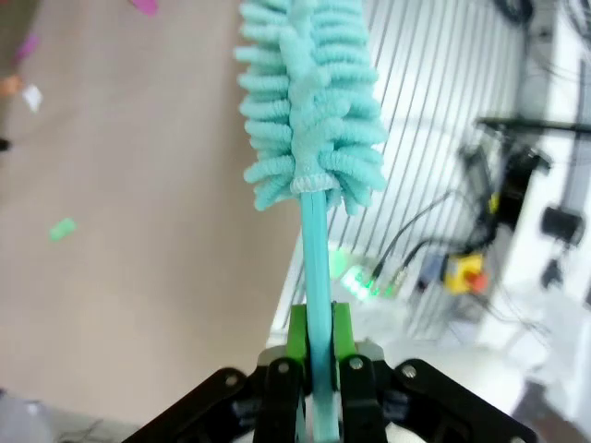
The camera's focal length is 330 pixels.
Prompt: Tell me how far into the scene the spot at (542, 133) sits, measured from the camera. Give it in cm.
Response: 38.4 cm.

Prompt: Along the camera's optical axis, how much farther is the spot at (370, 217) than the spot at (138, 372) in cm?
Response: 19.8 cm.

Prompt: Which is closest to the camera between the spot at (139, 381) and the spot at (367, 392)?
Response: The spot at (367, 392).

